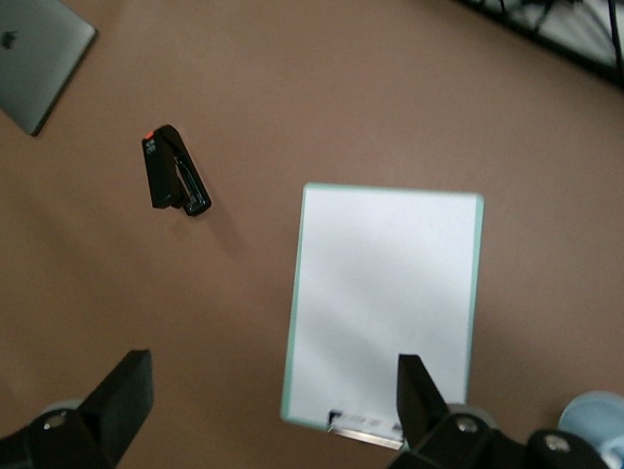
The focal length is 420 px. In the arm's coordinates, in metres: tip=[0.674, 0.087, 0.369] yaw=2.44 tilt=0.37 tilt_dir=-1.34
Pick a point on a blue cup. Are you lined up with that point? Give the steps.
Blue cup: at (604, 424)
Going straight down, the gripper lands at: (384, 288)
Error right in the picture ~ 0.204 m
Error up in the picture ~ -0.117 m
Picture right, in the arm's axes = (cos(yaw), sin(yaw)) = (cos(2.44), sin(2.44)) = (-0.764, 0.645)
Picture up, in the arm's axes = (-sin(yaw), cos(yaw)) = (-0.645, -0.764)
Move = error right * picture right + error up * picture up = 0.204 * (-0.764, 0.645) + (-0.117) * (-0.645, -0.764) = (-0.080, 0.221) m
Target = tip + move = (0.674, 0.087) + (-0.080, 0.221) = (0.594, 0.308) m
Distance to move = sqrt((-0.080)**2 + 0.221**2) = 0.235 m
Lined up (within 0.02 m)? 0.235 >= 0.02, so no
